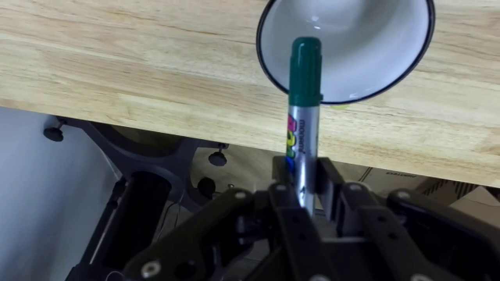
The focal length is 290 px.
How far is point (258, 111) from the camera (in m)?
0.349
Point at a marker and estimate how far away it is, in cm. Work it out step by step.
Pixel: (304, 95)
Opposite edges: (287, 125), (318, 127)
Apparent span = √((318 − 287)² + (127 − 125)²) = 31 px
Real span ≈ 1.7 cm
Distance = focal length × real span / apparent span = 290 × 1.7 / 31 = 15.9 cm
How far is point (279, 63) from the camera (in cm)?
18.9
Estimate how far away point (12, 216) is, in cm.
122.8
